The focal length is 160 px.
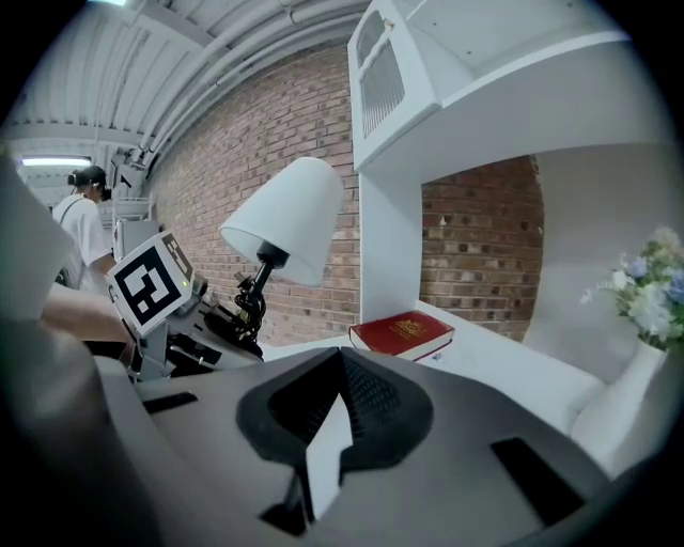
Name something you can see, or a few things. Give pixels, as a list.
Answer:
- person (86, 224)

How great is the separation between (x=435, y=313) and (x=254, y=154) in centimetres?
124.7

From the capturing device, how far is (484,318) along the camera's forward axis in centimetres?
57.7

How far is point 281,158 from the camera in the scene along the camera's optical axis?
746 mm

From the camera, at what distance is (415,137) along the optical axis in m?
0.24

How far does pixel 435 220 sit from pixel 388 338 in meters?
0.50

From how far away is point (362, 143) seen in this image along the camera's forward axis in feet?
1.15

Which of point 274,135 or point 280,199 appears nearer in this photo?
point 280,199

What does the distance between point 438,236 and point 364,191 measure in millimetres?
377

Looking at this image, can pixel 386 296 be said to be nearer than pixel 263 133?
Yes

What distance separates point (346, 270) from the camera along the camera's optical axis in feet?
2.44

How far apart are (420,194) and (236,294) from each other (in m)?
1.24

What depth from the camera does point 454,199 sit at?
54.4 cm

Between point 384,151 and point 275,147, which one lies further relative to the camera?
point 275,147

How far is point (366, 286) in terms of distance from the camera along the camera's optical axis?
47.4cm

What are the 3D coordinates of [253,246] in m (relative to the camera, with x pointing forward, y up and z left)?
(0.233, 0.039, 0.140)

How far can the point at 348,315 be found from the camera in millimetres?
779

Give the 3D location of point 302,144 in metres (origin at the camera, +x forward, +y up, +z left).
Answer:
(0.696, 0.655, 0.208)
